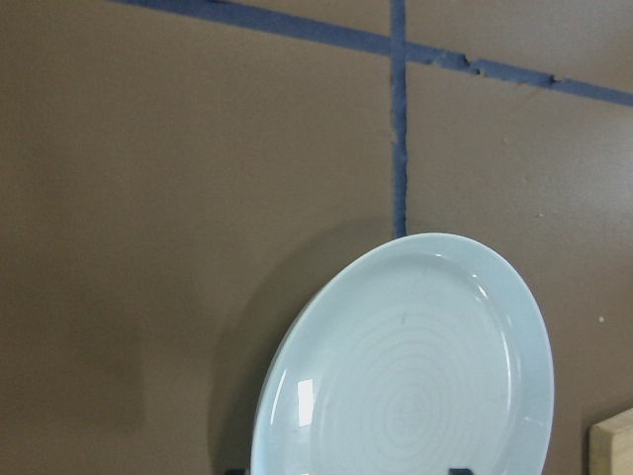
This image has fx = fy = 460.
depth check: pixel <42, 167> vs pixel <562, 286>, which is farther

pixel <562, 286>

depth check: pixel <562, 367> vs pixel <151, 127>, which is farther

pixel <562, 367>

depth check: pixel <412, 292> vs pixel <107, 435>, which is farther

pixel <412, 292>

Any idea how far pixel <107, 435> is from pixel <151, 127>? (Unit: centimetres)

11.7

Distance from camera to pixel <157, 205>: does it exceed 8.7 cm?

yes

need distance pixel <412, 292> to pixel <562, 367>
(Unit: centimetres)

14.6

